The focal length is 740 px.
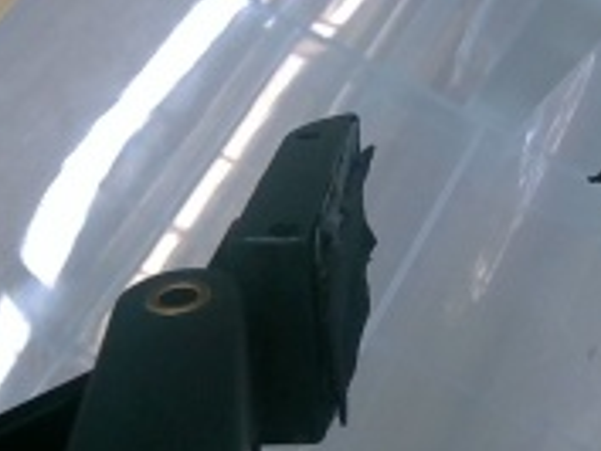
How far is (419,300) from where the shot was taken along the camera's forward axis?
306mm

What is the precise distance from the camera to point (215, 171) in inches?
13.19

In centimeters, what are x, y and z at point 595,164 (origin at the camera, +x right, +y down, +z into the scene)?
(13.3, -2.7, 31.5)

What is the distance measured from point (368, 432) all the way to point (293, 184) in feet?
0.722

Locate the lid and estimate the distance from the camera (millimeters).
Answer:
(443,86), 335 millimeters

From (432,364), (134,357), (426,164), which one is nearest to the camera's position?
(134,357)

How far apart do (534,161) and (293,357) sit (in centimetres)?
26.1

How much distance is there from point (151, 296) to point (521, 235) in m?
0.255

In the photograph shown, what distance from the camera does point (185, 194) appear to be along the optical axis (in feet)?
1.092

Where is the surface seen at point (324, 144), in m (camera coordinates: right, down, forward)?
(0.004, -0.011, 0.102)

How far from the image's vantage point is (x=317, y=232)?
0.274 feet

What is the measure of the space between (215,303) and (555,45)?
305 mm

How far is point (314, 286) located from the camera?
3.20 inches

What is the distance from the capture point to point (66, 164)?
344mm

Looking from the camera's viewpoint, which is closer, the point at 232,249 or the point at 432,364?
the point at 232,249

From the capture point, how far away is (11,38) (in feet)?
1.208

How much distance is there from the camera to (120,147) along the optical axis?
0.344m

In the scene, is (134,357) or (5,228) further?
(5,228)
